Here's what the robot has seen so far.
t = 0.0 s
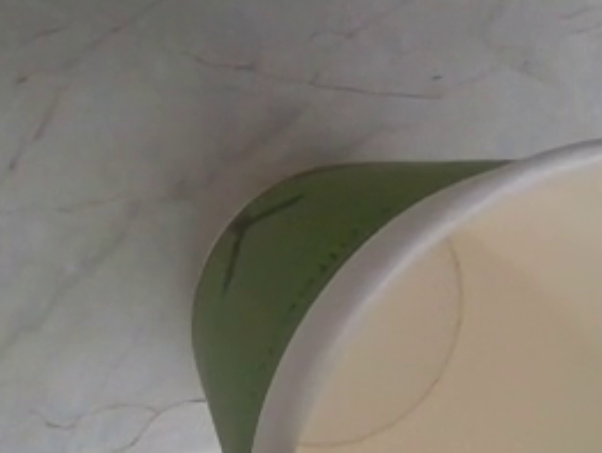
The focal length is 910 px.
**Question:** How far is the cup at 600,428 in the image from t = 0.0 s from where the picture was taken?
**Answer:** 16.1 cm

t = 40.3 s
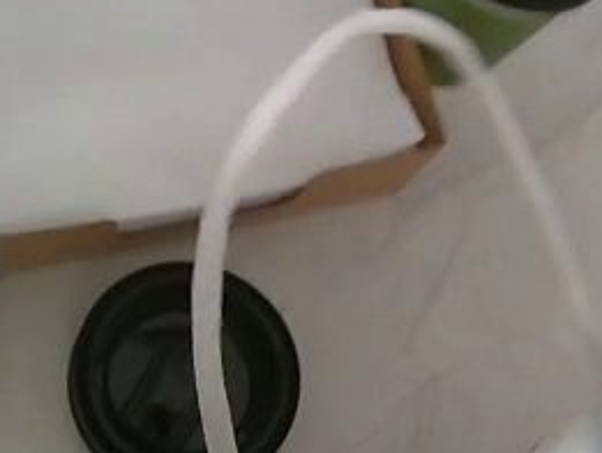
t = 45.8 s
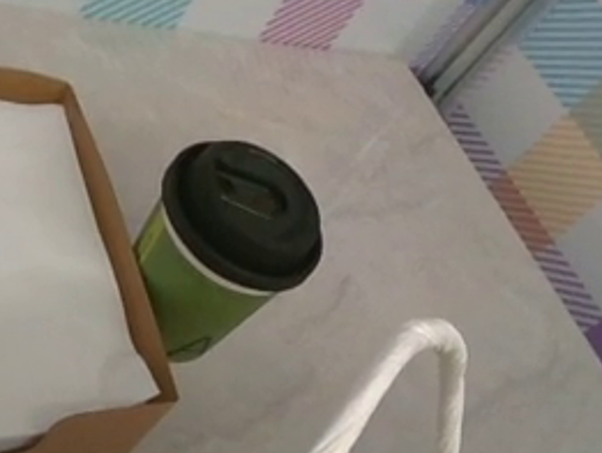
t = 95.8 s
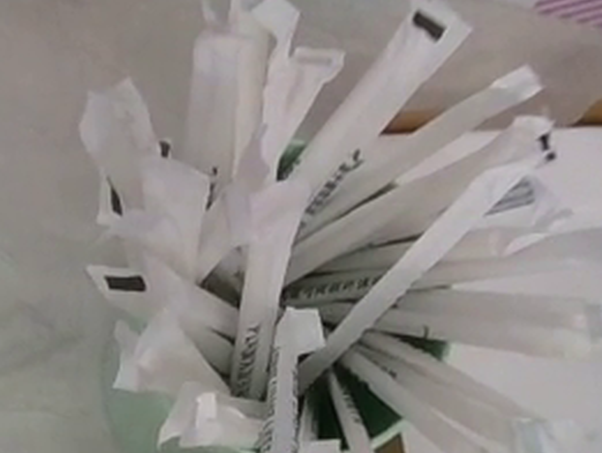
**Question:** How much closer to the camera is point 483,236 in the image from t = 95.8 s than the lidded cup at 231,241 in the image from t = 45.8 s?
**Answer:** 15.9 cm

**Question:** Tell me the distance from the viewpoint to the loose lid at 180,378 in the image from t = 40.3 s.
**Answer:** 36.3 cm

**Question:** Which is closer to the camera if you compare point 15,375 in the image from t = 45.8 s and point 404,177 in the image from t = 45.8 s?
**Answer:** point 15,375 in the image from t = 45.8 s

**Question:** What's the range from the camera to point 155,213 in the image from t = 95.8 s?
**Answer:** 20.4 cm

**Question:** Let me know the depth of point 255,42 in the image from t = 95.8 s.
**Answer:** 24.5 cm

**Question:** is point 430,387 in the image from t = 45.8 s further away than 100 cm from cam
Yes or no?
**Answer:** no

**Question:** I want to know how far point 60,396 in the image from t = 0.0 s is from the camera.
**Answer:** 20.0 cm

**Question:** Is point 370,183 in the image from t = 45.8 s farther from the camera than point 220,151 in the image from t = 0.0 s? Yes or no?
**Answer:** yes

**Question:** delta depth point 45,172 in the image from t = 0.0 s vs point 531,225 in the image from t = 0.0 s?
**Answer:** 2.7 cm

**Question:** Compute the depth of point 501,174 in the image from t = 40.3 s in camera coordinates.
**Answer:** 45.8 cm

